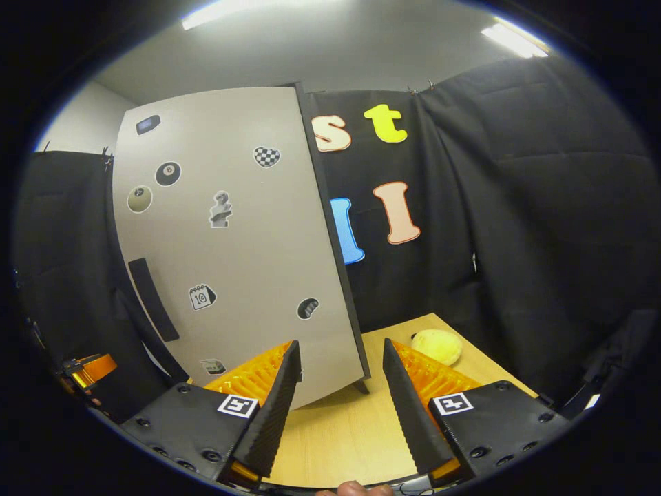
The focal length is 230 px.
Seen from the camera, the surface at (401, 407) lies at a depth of 2.9 inches.
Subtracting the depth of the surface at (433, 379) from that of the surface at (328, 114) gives 24.7 inches.
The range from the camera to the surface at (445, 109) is 28.8 inches.
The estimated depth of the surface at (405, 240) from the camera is 31.9 inches.
